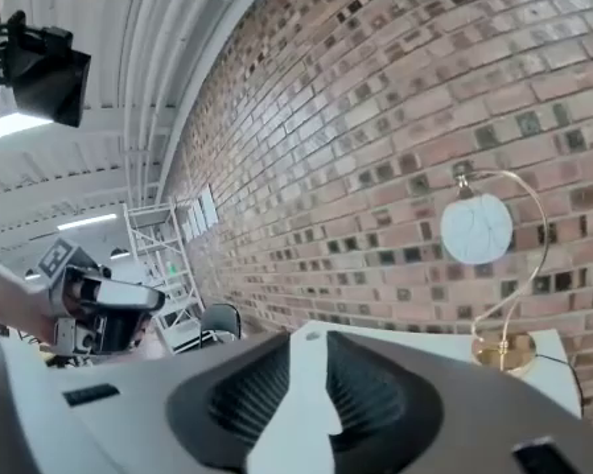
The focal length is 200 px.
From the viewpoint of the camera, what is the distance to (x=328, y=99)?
0.567 meters

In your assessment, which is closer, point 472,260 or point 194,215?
point 472,260

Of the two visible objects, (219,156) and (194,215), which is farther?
(194,215)

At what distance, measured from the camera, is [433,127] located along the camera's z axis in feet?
1.255

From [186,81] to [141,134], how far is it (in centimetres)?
73.1

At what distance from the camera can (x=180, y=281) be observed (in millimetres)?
3068

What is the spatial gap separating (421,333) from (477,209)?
439 mm

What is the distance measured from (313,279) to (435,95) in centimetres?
74.0

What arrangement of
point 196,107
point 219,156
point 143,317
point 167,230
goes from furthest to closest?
point 167,230 > point 196,107 > point 219,156 > point 143,317

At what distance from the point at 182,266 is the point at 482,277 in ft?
9.570

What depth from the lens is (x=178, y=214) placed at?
2.300 meters

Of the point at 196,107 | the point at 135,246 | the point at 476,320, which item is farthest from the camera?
the point at 135,246

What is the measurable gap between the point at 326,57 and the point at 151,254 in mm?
2751

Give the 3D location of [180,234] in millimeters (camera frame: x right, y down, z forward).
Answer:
(-1503, -31, 2392)

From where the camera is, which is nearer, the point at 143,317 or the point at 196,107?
the point at 143,317

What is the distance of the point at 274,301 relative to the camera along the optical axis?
1095mm

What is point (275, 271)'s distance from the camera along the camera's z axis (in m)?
1.008

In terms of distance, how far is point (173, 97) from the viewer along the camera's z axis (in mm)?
1808

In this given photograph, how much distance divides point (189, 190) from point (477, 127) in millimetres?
2061

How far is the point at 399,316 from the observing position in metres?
0.568

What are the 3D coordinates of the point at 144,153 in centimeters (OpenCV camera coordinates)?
(-188.6, -101.6, 203.7)

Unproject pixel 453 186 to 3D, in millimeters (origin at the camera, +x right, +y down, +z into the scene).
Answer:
(373, -120, 388)

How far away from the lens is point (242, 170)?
1016 mm
